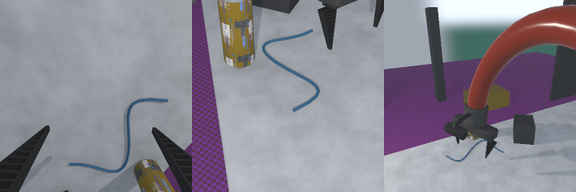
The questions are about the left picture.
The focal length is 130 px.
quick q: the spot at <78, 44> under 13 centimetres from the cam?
nope
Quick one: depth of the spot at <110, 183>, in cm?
~27.4 centimetres
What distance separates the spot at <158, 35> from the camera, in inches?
~7.0 inches
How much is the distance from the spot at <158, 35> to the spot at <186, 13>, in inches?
~1.8 inches
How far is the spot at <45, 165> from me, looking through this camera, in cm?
~24.5 centimetres
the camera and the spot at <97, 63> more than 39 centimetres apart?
nope
